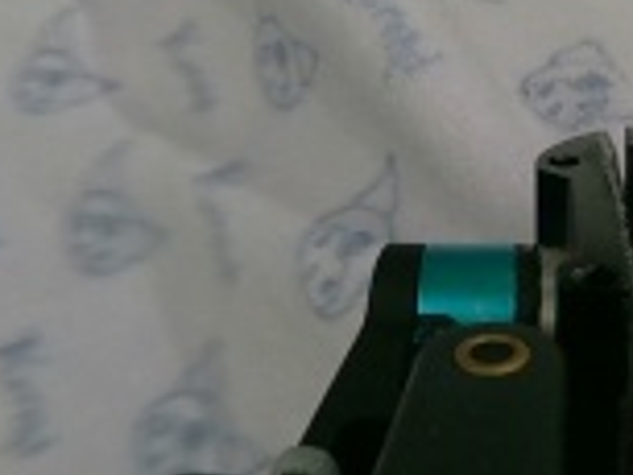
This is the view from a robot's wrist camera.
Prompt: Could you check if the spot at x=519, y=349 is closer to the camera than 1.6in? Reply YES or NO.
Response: NO

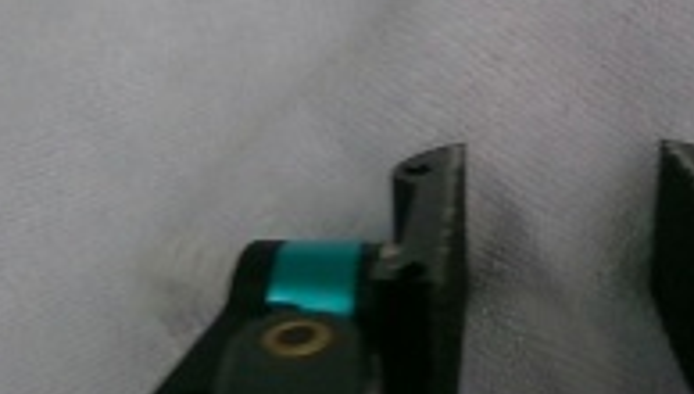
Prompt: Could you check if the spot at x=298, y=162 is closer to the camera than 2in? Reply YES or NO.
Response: NO

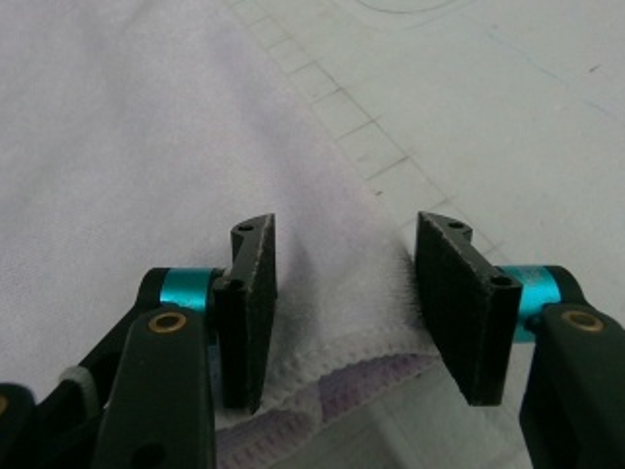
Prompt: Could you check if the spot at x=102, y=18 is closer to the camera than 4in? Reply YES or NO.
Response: NO

